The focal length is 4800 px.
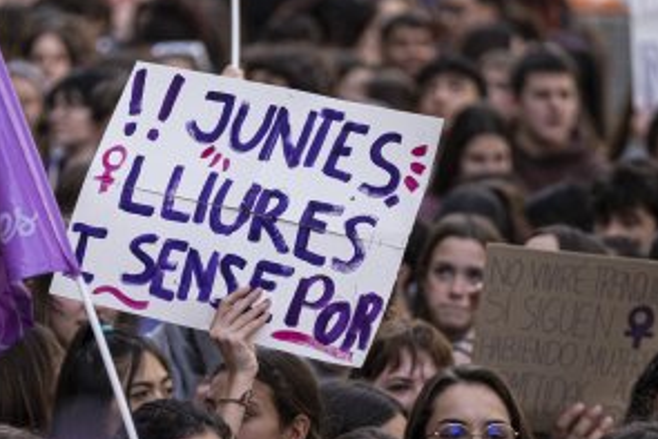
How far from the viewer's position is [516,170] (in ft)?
62.8

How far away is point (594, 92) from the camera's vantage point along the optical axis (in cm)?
2321

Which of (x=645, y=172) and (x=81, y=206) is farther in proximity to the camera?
(x=645, y=172)

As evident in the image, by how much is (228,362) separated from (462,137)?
7406 millimetres

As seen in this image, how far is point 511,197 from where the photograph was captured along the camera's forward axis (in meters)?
15.6

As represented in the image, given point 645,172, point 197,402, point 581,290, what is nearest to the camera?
point 197,402

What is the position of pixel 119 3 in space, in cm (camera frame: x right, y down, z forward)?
(-114, -118, 2612)

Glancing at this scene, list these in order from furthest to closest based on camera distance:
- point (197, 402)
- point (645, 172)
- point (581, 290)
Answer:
point (645, 172)
point (581, 290)
point (197, 402)

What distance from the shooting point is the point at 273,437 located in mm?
10688

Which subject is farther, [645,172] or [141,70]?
[645,172]

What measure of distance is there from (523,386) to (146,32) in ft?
33.3

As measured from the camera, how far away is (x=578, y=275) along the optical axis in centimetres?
1259

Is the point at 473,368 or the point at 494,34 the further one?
the point at 494,34

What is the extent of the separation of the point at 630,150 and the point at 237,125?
9.34 m

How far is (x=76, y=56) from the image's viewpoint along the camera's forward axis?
20232 millimetres

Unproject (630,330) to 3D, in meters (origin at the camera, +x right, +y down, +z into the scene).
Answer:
(0.78, 0.29, 12.44)

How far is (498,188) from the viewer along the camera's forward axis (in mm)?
15584

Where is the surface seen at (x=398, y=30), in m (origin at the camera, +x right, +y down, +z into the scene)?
(0.33, -0.90, 22.91)

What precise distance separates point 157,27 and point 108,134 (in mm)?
11601

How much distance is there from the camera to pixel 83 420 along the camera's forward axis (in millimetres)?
10104

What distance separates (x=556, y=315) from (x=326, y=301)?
1877mm

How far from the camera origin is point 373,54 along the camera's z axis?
78.9 ft

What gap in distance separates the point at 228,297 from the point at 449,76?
9633 millimetres
